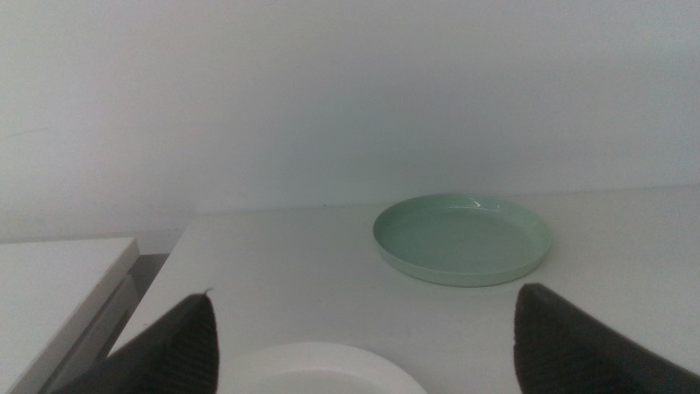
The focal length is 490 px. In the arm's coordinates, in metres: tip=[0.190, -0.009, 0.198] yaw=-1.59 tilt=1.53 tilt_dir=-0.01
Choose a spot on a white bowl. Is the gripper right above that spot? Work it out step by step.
White bowl: at (317, 375)
Spot straight below the gripper: below the image
Offset right in the image ≈ -0.035 m
Offset up in the image ≈ 0.181 m
Image right, in the arm's axes = (cos(yaw), sin(yaw)) = (cos(-1.59), sin(-1.59)) = (-0.019, -1.000)
Image up, in the arm's axes = (-sin(yaw), cos(yaw)) = (1.000, -0.019)
Move = offset right * image right + offset up * image up = -0.035 * (-0.019, -1.000) + 0.181 * (1.000, -0.019) = (0.182, 0.032) m
Goal = tip + move = (0.190, -0.009) + (0.182, 0.032) = (0.372, 0.023) m
Distance to move = sqrt(0.182^2 + 0.032^2) = 0.185 m
Lined up (within 0.02 m)? 0.185 >= 0.02, so no
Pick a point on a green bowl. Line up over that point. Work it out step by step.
Green bowl: at (462, 238)
Spot straight below the gripper: below the image
Offset right in the image ≈ 0.114 m
Offset up in the image ≈ 0.386 m
Image right, in the arm's axes = (cos(yaw), sin(yaw)) = (cos(-1.59), sin(-1.59)) = (-0.019, -1.000)
Image up, in the arm's axes = (-sin(yaw), cos(yaw)) = (1.000, -0.019)
Move = offset right * image right + offset up * image up = 0.114 * (-0.019, -1.000) + 0.386 * (1.000, -0.019) = (0.384, -0.121) m
Goal = tip + move = (0.190, -0.009) + (0.384, -0.121) = (0.574, -0.130) m
Distance to move = sqrt(0.384^2 + (-0.121)^2) = 0.403 m
Lined up before moving (within 0.02 m)? 0.403 >= 0.02, so no
